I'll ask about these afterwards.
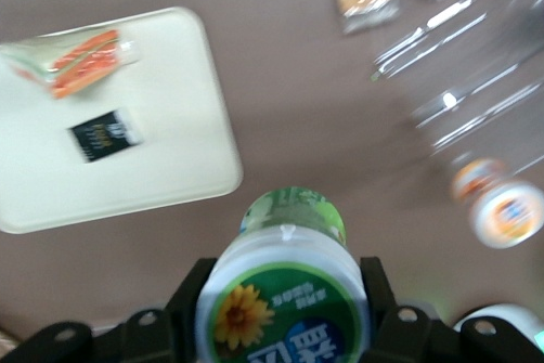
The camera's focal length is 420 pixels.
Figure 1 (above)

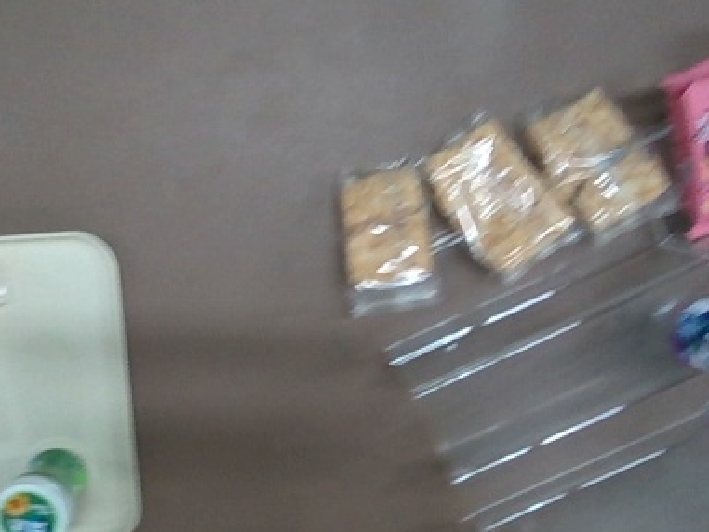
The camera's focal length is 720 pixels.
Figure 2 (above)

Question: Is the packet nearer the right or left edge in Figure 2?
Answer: right

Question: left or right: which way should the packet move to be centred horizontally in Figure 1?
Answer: right

